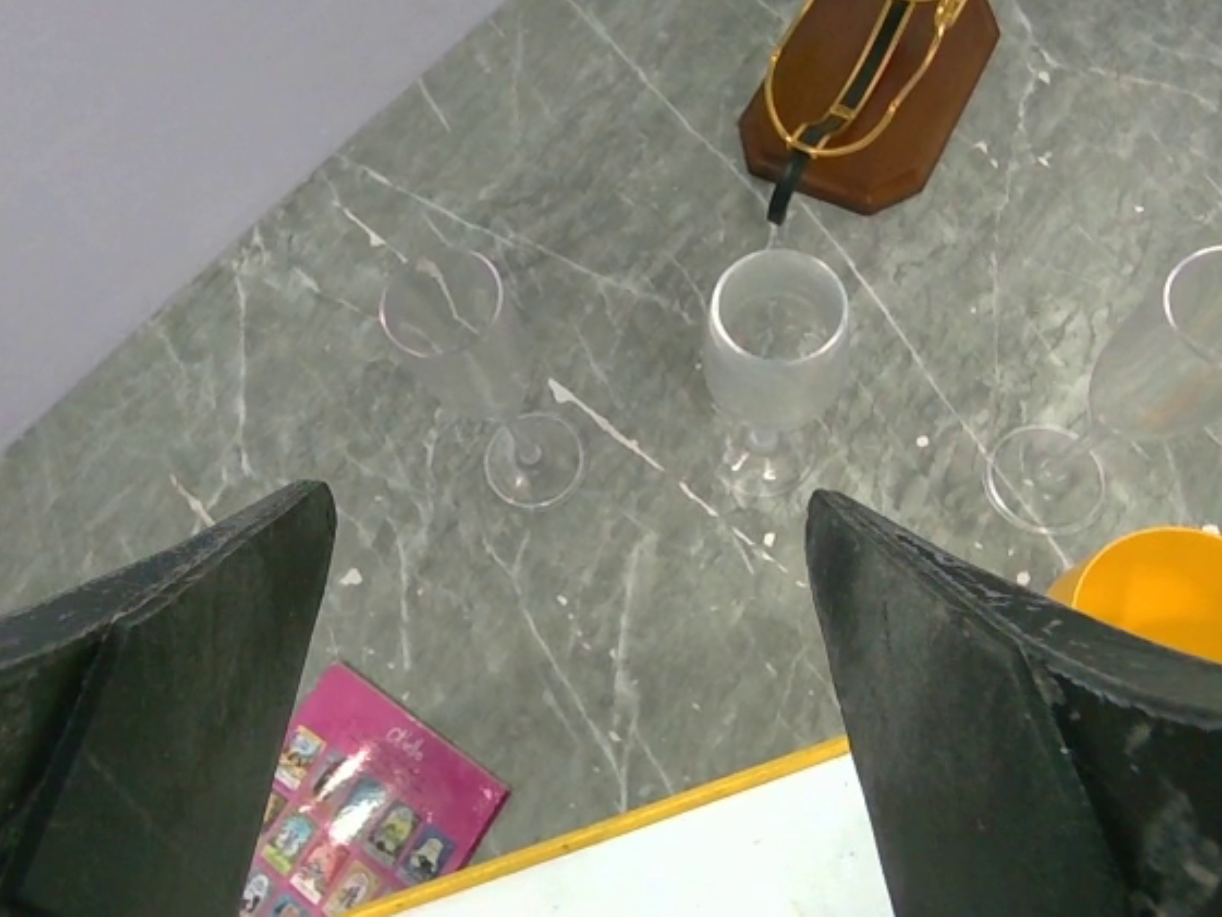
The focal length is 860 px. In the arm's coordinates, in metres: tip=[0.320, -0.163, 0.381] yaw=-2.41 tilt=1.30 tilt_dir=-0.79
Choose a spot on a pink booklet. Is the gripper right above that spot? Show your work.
Pink booklet: at (382, 809)
Going straight down, the gripper lands at: (685, 698)
Gap right in the image ≈ -0.172 m
Gap up in the image ≈ -0.060 m
Image right, in the arm's axes = (cos(yaw), sin(yaw)) = (cos(-2.41), sin(-2.41)) = (-0.744, -0.668)
Image up, in the arm's axes = (-sin(yaw), cos(yaw)) = (0.668, -0.744)
Move = gap right × image right + gap up × image up = -0.172 × (-0.744, -0.668) + (-0.060) × (0.668, -0.744) = (0.088, 0.160) m
Target = tip + move = (0.320, -0.163) + (0.088, 0.160) = (0.408, -0.003) m
Distance to move = √(0.088² + 0.160²) = 0.183 m
Lined up (within 0.02 m)? 0.183 ≥ 0.02, so no
